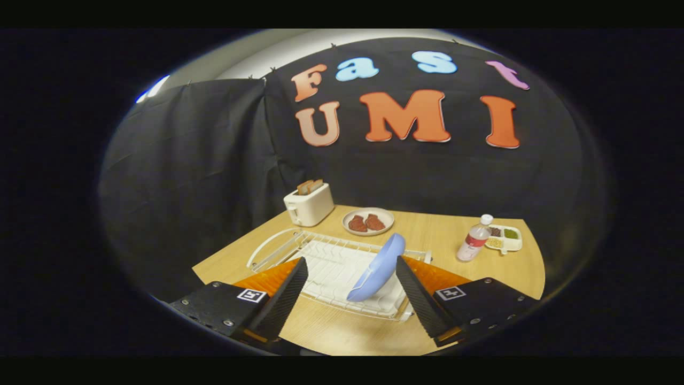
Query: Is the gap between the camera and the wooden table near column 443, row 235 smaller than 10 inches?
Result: nope
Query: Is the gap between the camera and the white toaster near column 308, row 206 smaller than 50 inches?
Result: yep
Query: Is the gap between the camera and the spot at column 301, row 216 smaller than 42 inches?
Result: yep
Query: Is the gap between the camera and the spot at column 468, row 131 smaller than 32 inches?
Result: yep
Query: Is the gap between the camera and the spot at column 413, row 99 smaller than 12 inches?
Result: nope
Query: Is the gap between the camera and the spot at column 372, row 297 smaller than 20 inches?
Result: yep
